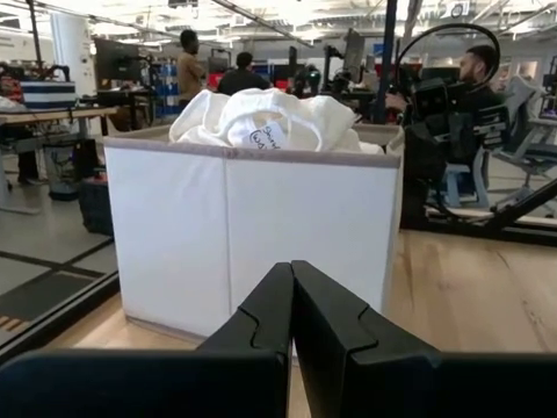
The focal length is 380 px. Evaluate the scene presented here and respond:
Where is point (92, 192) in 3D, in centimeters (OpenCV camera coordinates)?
(-132.7, -12.0, 260.0)

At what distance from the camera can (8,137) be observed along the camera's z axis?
324.4 centimetres

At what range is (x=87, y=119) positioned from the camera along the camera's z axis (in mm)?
3493

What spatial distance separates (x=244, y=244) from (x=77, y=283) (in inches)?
80.67

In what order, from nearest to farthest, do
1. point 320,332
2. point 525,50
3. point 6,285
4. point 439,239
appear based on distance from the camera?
point 320,332 → point 439,239 → point 6,285 → point 525,50

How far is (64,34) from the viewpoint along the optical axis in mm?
4087

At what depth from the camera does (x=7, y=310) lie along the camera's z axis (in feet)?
5.84

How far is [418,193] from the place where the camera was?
28.85 inches

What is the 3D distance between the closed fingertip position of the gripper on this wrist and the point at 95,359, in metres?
0.08

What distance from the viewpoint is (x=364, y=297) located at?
1.109 ft

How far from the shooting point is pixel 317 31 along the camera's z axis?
482.6 cm

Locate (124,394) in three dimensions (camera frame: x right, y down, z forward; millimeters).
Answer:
(-14, 17, 34)

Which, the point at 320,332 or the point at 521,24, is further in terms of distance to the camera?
the point at 521,24

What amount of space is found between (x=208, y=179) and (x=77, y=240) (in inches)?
104.64

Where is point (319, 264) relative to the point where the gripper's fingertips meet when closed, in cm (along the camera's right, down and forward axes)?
(3.3, 3.0, 23.1)

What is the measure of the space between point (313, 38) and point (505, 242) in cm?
471.6

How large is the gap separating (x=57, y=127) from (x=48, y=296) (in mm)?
2217

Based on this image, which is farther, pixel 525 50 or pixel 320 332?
pixel 525 50

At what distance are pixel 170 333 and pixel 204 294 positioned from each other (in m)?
0.06

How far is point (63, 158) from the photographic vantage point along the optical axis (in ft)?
11.05

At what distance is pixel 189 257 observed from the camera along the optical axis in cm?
38.0

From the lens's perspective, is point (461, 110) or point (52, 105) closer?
point (461, 110)

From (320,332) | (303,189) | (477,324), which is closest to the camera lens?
(320,332)

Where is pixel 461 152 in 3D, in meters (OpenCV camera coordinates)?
(0.259, -0.080, 0.547)

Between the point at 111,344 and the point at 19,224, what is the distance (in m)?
3.12

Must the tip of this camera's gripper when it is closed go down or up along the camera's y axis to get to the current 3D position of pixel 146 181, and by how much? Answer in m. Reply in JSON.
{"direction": "up", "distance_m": 0.047}

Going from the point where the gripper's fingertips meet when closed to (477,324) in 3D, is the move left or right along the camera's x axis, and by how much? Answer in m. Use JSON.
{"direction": "right", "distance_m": 0.228}
